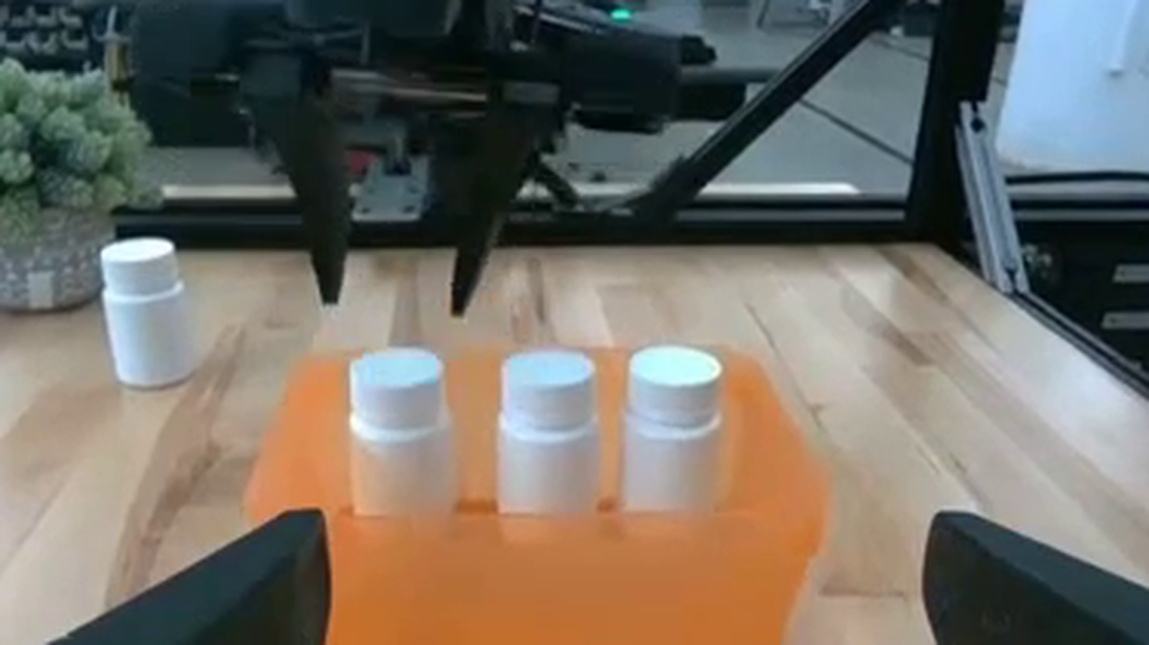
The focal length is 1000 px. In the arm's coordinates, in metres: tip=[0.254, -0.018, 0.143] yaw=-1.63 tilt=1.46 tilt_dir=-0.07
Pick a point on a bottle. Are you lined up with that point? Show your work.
Bottle: at (551, 446)
Going straight down, the gripper lands: below the image
Error right in the image ≈ -0.005 m
Error up in the image ≈ 0.228 m
Image right, in the arm's axes = (cos(yaw), sin(yaw)) = (cos(-1.63), sin(-1.63)) = (-0.059, -0.998)
Image up, in the arm's axes = (-sin(yaw), cos(yaw)) = (0.998, -0.059)
Move = error right × image right + error up × image up = -0.005 × (-0.059, -0.998) + 0.228 × (0.998, -0.059) = (0.228, -0.008) m
New position = tip + move = (0.254, -0.018) + (0.228, -0.008) = (0.482, -0.026) m
Distance to move = √(0.228² + (-0.008)²) = 0.228 m
Lined up (within 0.02 m)? 0.228 ≥ 0.02, so no
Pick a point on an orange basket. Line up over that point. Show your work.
Orange basket: at (477, 591)
Going straight down, the gripper lands: below the image
Error right in the image ≈ -0.029 m
Error up in the image ≈ 0.173 m
Image right, in the arm's axes = (cos(yaw), sin(yaw)) = (cos(-1.63), sin(-1.63)) = (-0.059, -0.998)
Image up, in the arm's axes = (-sin(yaw), cos(yaw)) = (0.998, -0.059)
Move = error right × image right + error up × image up = -0.029 × (-0.059, -0.998) + 0.173 × (0.998, -0.059) = (0.174, 0.019) m
New position = tip + move = (0.254, -0.018) + (0.174, 0.019) = (0.428, 0.001) m
Distance to move = √(0.174² + 0.019²) = 0.175 m
Lined up before moving (within 0.02 m)? 0.175 ≥ 0.02, so no
